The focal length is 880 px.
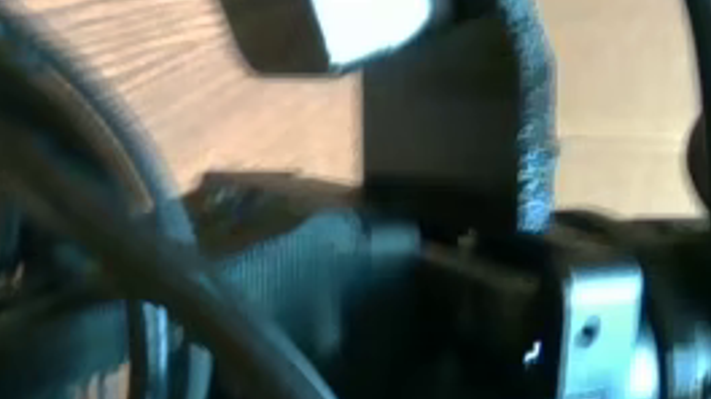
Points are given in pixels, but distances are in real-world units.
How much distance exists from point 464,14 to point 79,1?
0.370m

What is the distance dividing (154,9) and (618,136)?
0.530 metres

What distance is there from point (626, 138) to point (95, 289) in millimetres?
840

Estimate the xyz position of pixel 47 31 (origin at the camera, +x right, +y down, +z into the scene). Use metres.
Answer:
(-0.145, -0.078, 0.434)

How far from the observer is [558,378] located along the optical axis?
0.346 feet

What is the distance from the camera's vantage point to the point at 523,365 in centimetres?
10.9

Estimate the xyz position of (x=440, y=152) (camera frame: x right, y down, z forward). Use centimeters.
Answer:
(1.4, -0.7, 14.3)

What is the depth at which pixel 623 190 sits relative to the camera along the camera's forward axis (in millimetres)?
908

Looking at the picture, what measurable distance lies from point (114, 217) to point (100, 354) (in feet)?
0.092

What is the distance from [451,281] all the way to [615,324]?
0.077 ft

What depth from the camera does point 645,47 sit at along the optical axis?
85.4 centimetres

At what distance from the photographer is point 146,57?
0.523 meters

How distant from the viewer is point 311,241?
115 millimetres

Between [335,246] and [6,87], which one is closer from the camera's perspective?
[6,87]

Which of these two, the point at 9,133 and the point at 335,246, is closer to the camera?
the point at 9,133

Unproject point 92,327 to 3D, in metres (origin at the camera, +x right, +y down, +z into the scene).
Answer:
(-0.033, 0.016, 0.111)

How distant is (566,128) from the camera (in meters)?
0.906

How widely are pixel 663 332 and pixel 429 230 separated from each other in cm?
4.5

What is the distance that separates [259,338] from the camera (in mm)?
87

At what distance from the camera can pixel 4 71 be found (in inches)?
3.72
